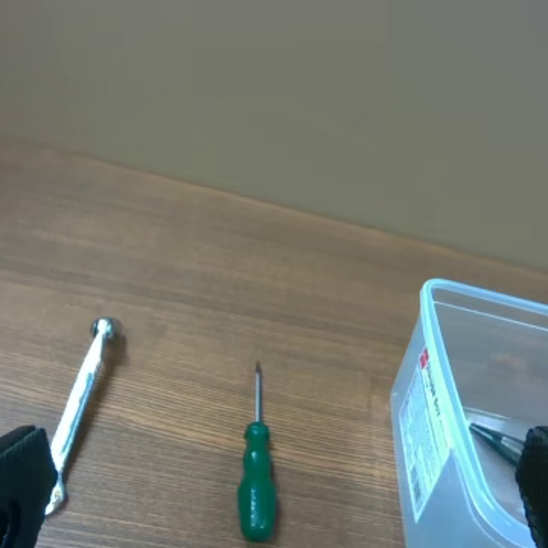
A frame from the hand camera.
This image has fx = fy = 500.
Best lateral move for the gripper to clear the screwdriver located at 256,487: right.
Carrying the thin metal shaft located at 256,363 to the silver wrench located at 104,329 means a horizontal move to the left in the frame.
the on-screen vertical direction for getting the thin metal shaft located at 256,363 to the screwdriver located at 256,487 is down
the on-screen vertical direction for getting the screwdriver located at 256,487 to the silver wrench located at 104,329 is up
